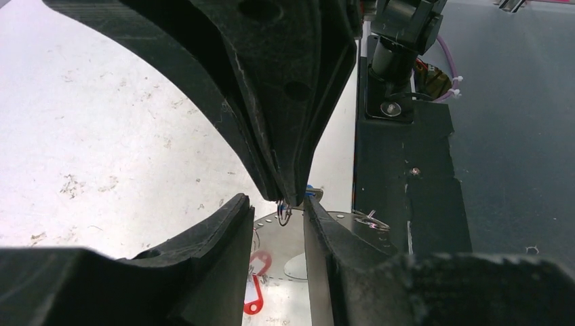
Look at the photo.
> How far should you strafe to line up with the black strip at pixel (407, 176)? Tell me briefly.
Something like 16.0 cm to the right.
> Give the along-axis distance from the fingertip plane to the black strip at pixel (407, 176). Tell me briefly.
About 15.0 cm.
